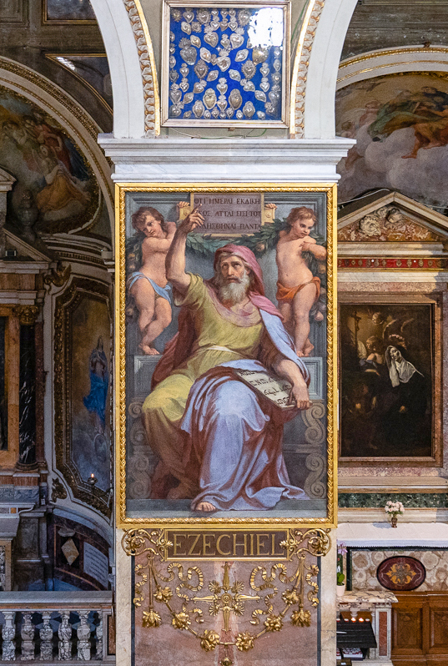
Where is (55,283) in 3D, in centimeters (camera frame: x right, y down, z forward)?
(-273, -80, 1131)

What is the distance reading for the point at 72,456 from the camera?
444 inches

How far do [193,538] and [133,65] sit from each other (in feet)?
11.6

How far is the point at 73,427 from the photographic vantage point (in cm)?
1132

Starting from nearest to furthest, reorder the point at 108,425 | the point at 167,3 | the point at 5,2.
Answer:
the point at 167,3 < the point at 5,2 < the point at 108,425

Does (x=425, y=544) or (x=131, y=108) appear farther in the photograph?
(x=425, y=544)

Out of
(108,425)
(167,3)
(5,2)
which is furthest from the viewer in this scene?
(108,425)

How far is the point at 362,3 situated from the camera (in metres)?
7.94

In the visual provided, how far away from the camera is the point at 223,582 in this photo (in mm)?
5234

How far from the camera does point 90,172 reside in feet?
30.9

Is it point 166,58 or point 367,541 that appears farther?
point 367,541

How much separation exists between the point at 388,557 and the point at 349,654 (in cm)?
181

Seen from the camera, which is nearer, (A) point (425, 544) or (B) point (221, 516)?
(B) point (221, 516)

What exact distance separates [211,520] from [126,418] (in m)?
0.99

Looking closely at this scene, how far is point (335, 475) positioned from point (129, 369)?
1734 mm

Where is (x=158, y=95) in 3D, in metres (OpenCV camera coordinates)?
(-0.48, -1.76, 5.20)

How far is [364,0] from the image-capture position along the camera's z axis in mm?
7934

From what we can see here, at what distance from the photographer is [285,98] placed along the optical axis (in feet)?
17.1

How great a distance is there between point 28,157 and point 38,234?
1253 mm

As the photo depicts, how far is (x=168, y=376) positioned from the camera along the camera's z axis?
5223mm

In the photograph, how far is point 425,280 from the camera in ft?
34.2

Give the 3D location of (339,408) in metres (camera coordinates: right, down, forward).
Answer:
(1.72, 1.12, 10.39)

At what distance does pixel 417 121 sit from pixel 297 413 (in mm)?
6061
